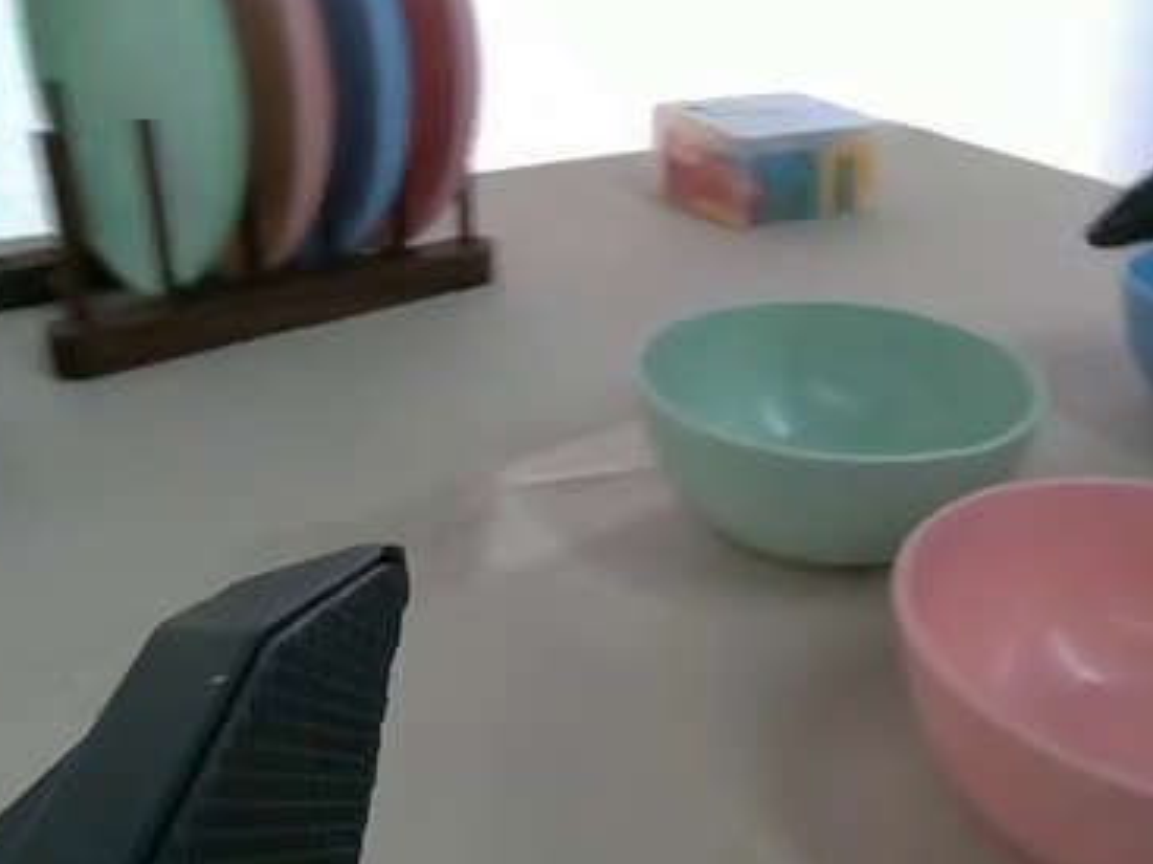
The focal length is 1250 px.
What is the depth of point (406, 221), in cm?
60.7
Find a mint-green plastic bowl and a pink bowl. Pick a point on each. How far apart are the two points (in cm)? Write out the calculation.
Mint-green plastic bowl: pixel (815, 425), depth ≈ 46.2 cm
Pink bowl: pixel (1066, 651), depth ≈ 33.8 cm
Offset in the image plane ≈ 8.9 cm
Depth offset = 46.2 - 33.8 = 12.4 cm
Distance = sqrt(offset in the image plane^2 + depth offset^2) = sqrt(8.9^2 + 12.4^2) = 15.3 cm
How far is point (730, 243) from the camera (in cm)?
72.2
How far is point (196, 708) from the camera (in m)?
0.069
